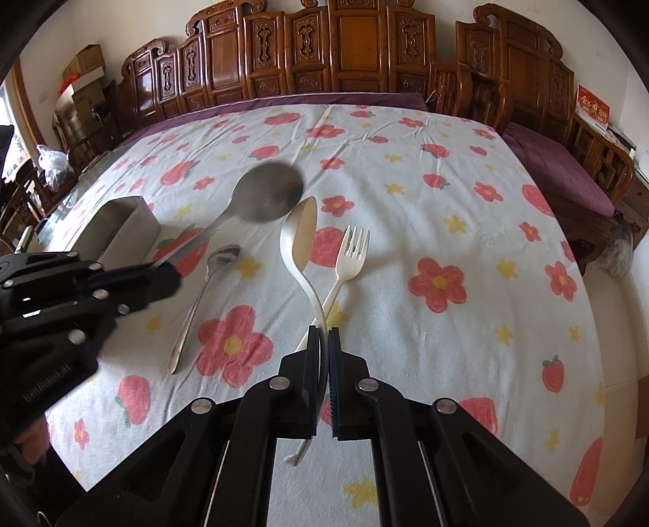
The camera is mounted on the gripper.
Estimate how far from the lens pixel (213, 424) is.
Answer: 6.2 cm.
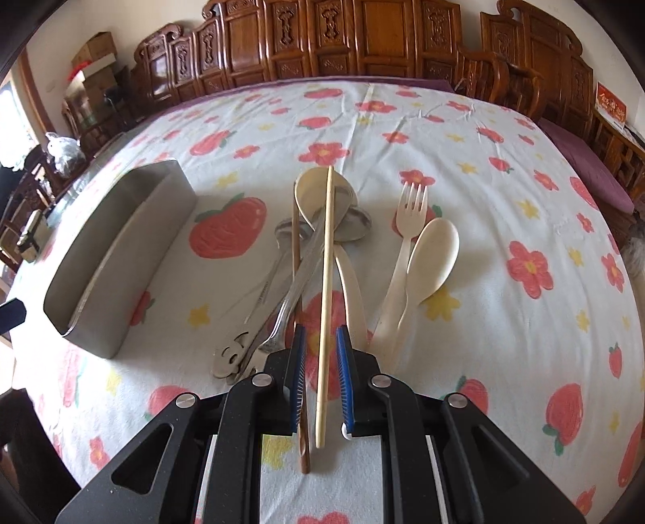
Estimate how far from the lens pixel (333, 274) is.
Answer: 16.9 cm.
